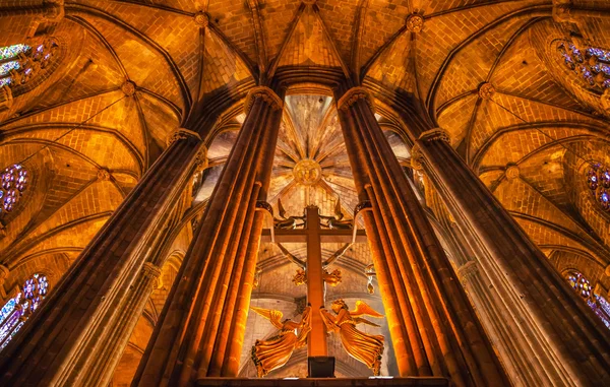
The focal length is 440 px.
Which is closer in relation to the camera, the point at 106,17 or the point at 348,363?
the point at 106,17

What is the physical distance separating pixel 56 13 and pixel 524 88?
11.9m

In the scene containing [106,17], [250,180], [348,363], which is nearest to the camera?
[250,180]

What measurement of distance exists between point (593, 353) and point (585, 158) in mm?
9491

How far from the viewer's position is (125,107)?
1269 cm

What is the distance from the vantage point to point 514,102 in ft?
41.0

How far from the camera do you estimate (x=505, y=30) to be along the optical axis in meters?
11.5

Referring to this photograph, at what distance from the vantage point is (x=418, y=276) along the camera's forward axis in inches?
232

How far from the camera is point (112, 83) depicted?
1230 cm

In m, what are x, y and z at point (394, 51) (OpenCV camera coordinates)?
(2.48, -3.93, 12.14)

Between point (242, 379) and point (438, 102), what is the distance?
10125 mm

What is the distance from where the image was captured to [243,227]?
273 inches

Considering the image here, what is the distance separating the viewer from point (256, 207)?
24.7 ft

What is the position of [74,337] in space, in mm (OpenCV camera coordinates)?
(-2752, 1725, 5254)

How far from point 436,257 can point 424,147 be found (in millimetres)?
4404

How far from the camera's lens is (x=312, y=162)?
1608cm

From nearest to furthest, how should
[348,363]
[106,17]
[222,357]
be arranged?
[222,357], [106,17], [348,363]

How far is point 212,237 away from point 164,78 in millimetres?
7464

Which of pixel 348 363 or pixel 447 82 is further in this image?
pixel 348 363

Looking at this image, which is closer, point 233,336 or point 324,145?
point 233,336

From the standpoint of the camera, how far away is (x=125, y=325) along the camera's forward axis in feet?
29.1

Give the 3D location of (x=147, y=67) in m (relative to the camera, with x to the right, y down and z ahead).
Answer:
(-4.33, -3.47, 12.11)

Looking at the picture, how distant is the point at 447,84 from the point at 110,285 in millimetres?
10125
